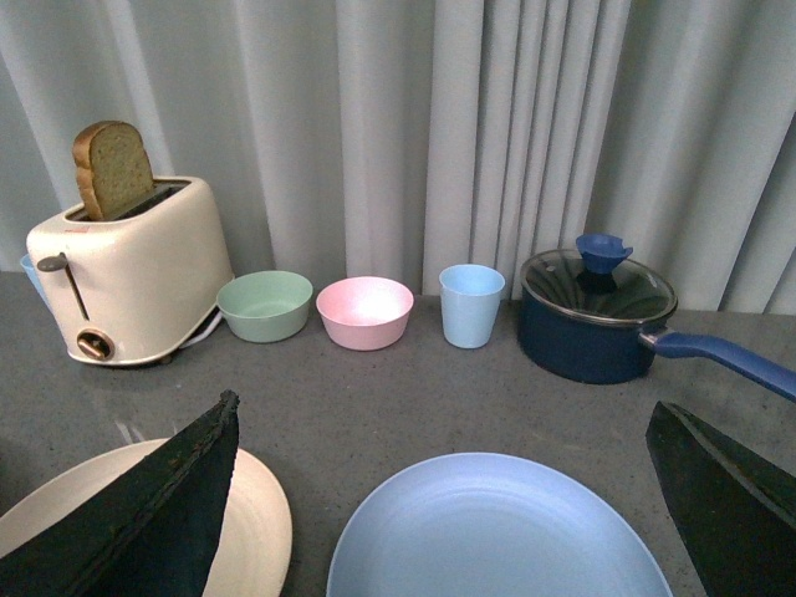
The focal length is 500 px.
Between saying the cream-beige plate at 253,556 is on the photo's right and saying it is on the photo's left, which is accurate, the first or the second?
The second.
Relative to the cream-beige plate at 253,556, is the camera's pointing error a leftward one?
No.
